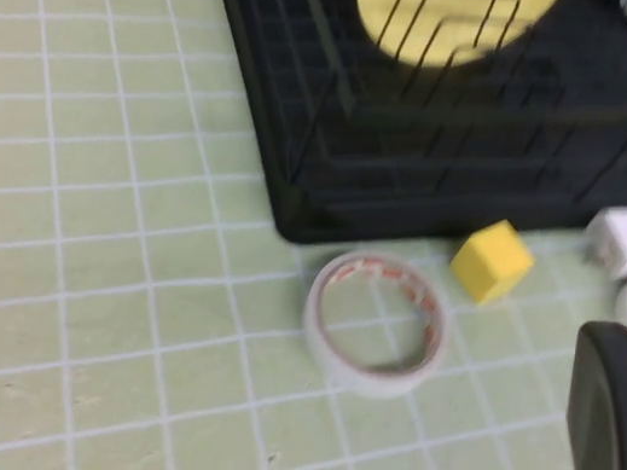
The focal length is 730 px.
[INFO] the yellow cube at (493, 259) z distance from camera: 496 millimeters
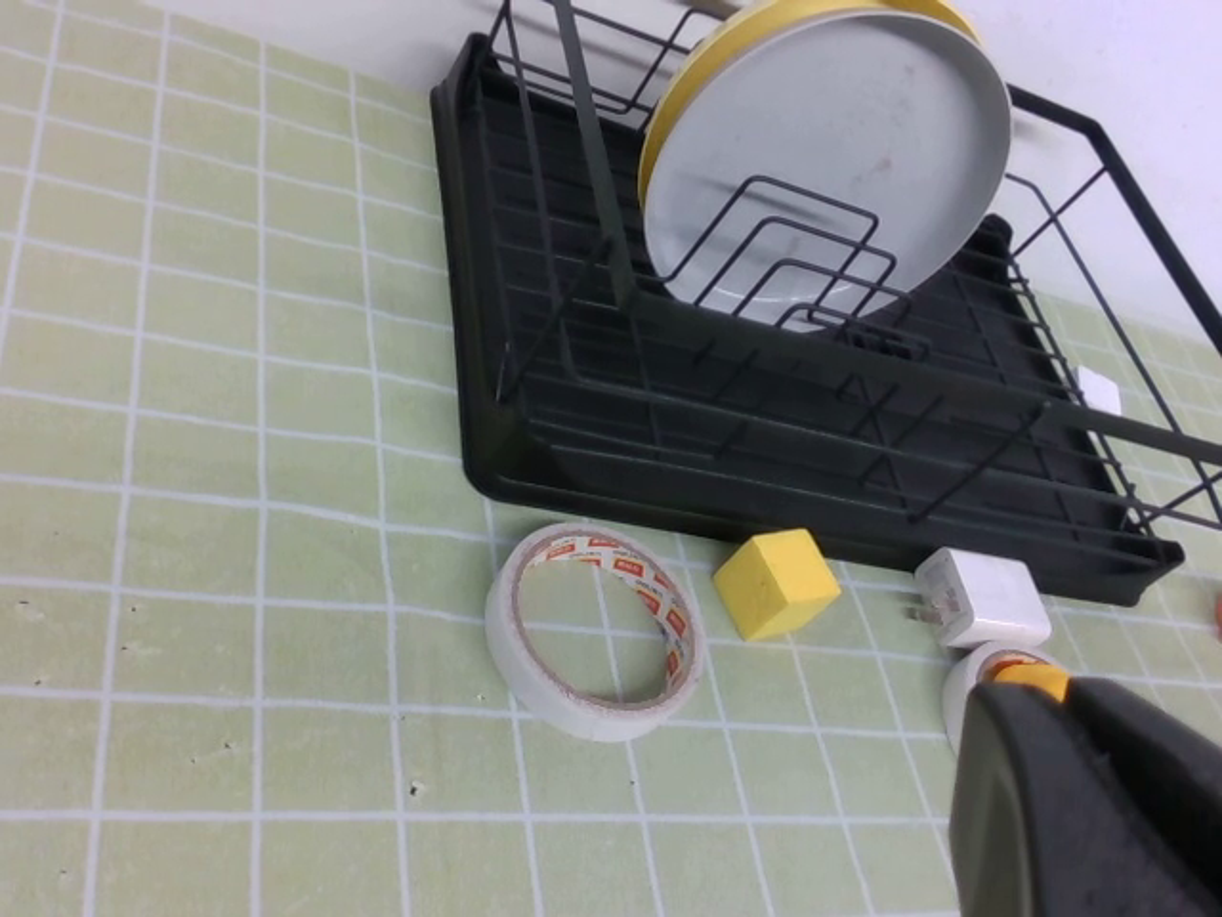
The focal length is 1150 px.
[INFO] the plate at (871, 109) z distance from camera: 596 millimeters
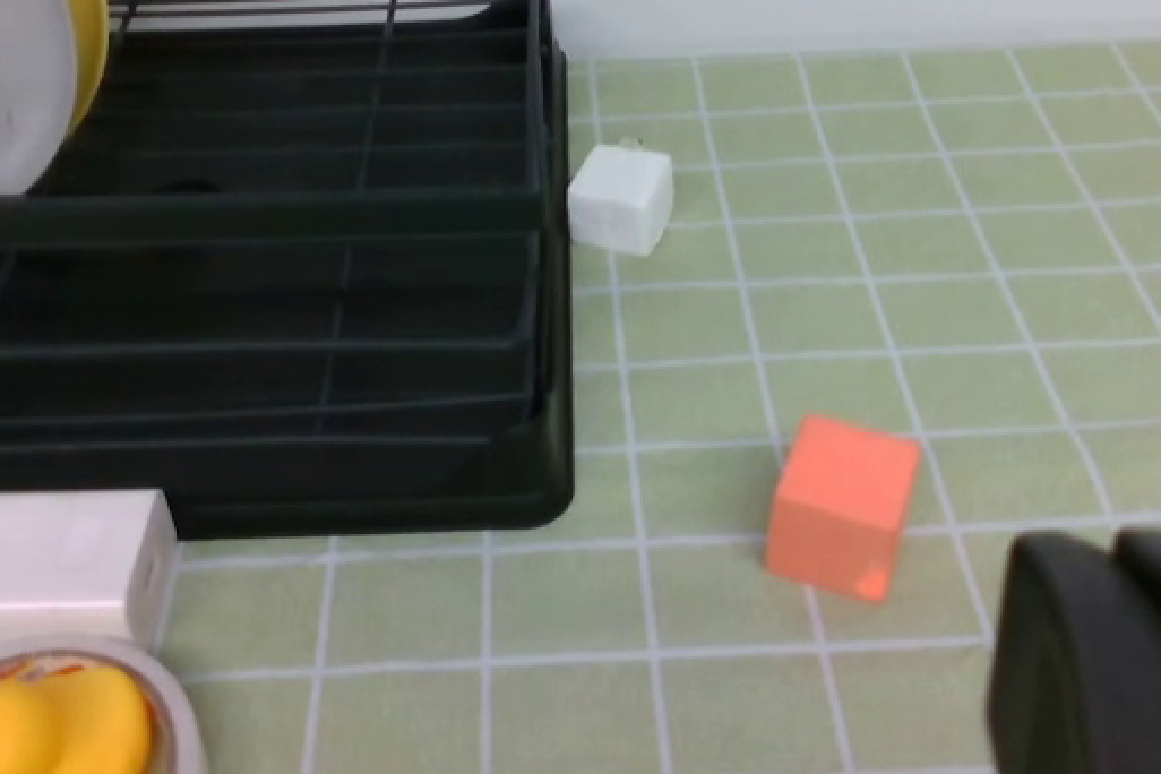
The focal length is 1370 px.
[INFO] the rack at (274, 295) z distance from camera: 502 millimeters
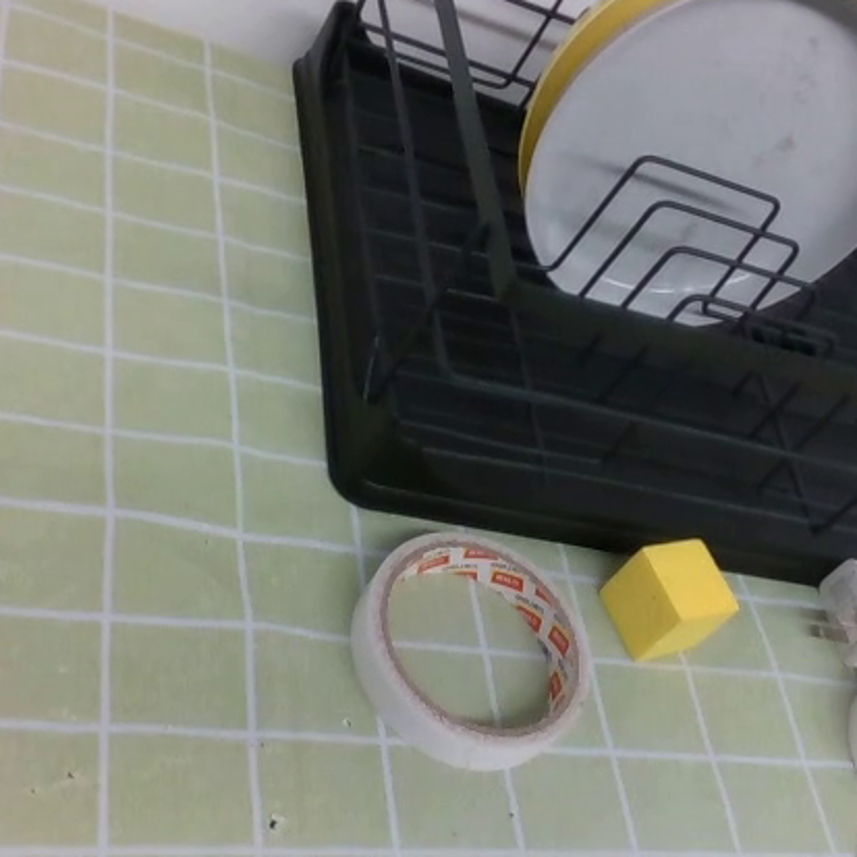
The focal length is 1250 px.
[INFO] the plate at (777, 84) z distance from camera: 596 millimeters
